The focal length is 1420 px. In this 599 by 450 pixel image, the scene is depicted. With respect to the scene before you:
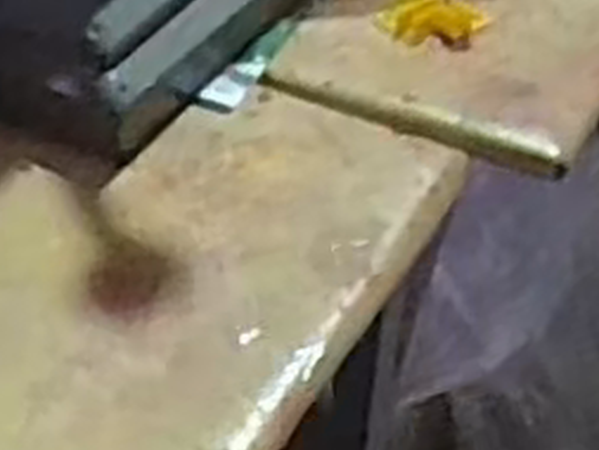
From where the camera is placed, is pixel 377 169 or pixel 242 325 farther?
pixel 377 169

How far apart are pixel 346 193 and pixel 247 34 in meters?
0.100

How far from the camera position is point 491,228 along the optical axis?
1.087 meters

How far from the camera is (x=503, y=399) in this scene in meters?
1.116

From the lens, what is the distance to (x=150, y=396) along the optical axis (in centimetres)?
46.5

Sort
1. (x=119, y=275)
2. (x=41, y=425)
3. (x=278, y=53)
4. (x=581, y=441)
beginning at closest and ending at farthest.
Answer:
1. (x=41, y=425)
2. (x=119, y=275)
3. (x=278, y=53)
4. (x=581, y=441)

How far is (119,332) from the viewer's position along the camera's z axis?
0.487 meters

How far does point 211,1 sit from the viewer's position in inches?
23.02

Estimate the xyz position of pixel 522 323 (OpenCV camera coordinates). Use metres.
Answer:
(0.170, 0.075, 1.102)

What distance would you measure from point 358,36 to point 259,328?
0.181 m

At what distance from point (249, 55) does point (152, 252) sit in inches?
4.92

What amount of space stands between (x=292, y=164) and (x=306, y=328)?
8.9 cm

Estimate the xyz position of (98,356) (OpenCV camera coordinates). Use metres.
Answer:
(-0.068, 0.044, 0.478)

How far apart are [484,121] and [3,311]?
0.205 meters

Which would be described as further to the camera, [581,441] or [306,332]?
[581,441]

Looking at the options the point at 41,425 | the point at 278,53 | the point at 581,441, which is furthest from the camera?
the point at 581,441

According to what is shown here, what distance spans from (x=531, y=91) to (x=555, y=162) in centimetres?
4.2

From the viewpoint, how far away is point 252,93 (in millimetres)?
586

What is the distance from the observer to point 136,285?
1.651 ft

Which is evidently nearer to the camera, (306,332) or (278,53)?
(306,332)

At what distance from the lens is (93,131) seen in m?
0.548

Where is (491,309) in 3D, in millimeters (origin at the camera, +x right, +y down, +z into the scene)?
(145, 64, 1088)

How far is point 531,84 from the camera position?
589mm
